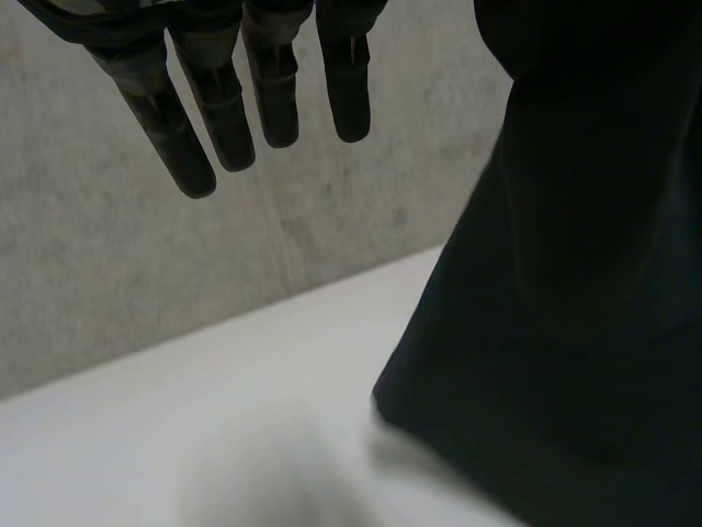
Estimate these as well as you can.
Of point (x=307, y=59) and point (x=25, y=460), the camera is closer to point (x=25, y=460).
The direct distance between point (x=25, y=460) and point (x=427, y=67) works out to 0.742 m.
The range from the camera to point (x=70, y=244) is 0.562 m.
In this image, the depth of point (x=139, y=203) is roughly 0.587 m.
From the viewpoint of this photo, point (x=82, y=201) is 0.560 m away.
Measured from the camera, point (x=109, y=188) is 0.569 m away.
